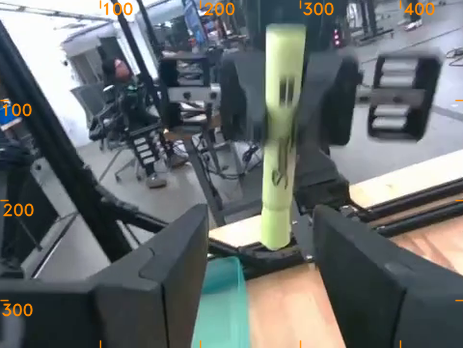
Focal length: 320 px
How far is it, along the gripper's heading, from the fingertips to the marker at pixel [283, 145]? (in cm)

5.7

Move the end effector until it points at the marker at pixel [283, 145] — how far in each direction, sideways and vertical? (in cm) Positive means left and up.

(-1.5, 1.3)

